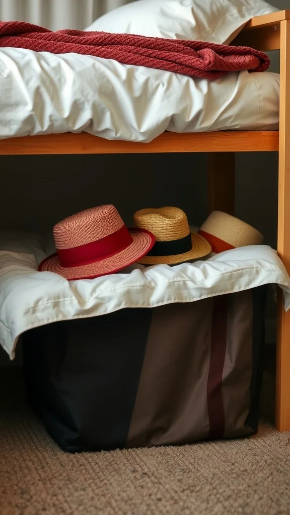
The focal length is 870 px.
**What's the depth of the cream straw hat located at [169, 237] in this frame, in metres?**
2.47

**Could you estimate how far the pink straw hat located at [95, 244] is from the camera, in metres?**
2.34

**Tell me the distance from the viewpoint to the spot at [183, 432]. Measure in metres.**
2.30

